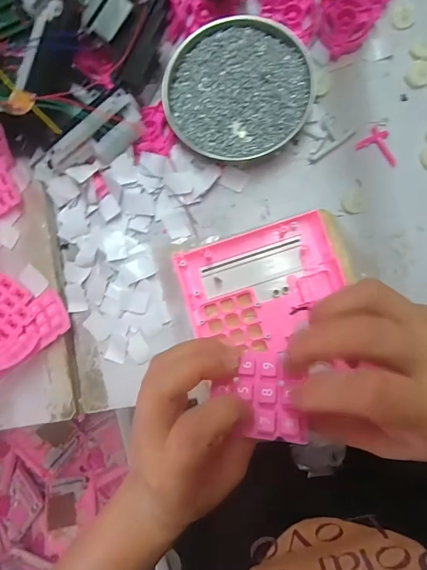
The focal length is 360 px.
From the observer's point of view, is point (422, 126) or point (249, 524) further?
point (249, 524)

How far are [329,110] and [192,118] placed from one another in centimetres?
13.3

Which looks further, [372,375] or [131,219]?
[131,219]

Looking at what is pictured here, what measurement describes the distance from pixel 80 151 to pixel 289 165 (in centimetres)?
20.1

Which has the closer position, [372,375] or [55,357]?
[372,375]

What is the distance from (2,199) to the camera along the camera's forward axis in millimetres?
356

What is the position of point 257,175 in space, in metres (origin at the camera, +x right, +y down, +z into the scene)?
(0.043, -0.107, 0.355)

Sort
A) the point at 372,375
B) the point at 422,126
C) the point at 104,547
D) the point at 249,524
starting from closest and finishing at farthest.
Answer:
the point at 372,375, the point at 104,547, the point at 422,126, the point at 249,524

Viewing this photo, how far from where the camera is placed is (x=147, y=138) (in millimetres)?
352

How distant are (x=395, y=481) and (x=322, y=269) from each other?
8.82 inches

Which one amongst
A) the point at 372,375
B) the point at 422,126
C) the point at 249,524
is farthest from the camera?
the point at 249,524

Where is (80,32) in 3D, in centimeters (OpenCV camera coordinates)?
(-12.2, -23.1, 33.3)

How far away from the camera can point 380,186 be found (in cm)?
34.4

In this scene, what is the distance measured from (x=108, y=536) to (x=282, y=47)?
44.1 centimetres

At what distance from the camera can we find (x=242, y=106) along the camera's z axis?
1.166 feet

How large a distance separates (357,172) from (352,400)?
261mm

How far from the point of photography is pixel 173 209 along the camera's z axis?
36.2 cm

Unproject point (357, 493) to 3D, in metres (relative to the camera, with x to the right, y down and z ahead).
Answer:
(0.150, 0.217, 0.374)

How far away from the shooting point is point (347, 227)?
0.34m

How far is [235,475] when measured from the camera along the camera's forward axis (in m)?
0.22

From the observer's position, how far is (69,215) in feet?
1.21

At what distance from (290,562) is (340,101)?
0.38 meters

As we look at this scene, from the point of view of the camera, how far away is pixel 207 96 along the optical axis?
35.9cm
